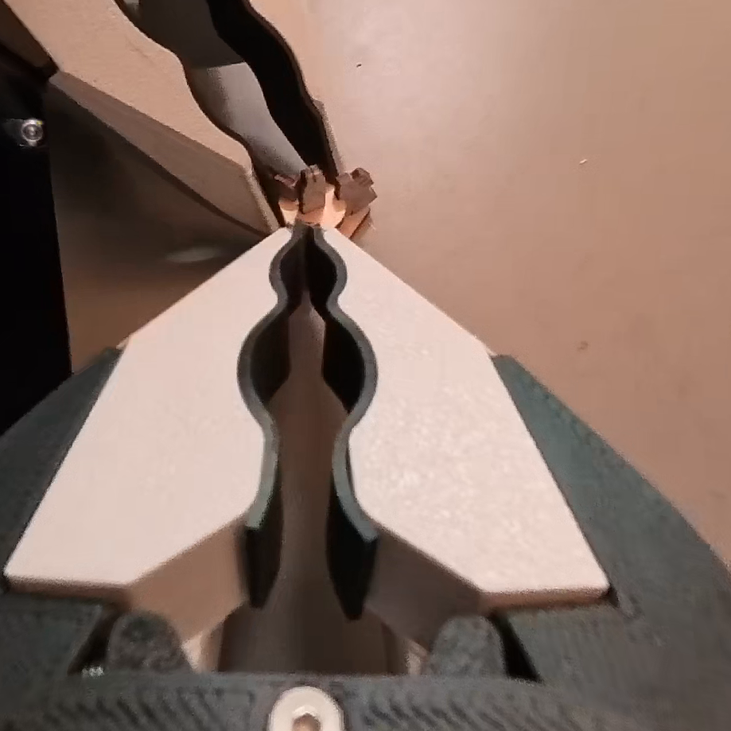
- depth reading for the assembly at column 317, row 197: 15.2 centimeters
- pixel column 222, row 451 camera distance: 7.9 centimeters
- closest to lens, pixel column 155, row 113 or pixel column 201, row 522: pixel column 201, row 522
- pixel column 88, row 87 camera range: 11.8 centimeters
- closer to camera (pixel column 127, row 708 vs pixel column 487, row 332): pixel column 127, row 708
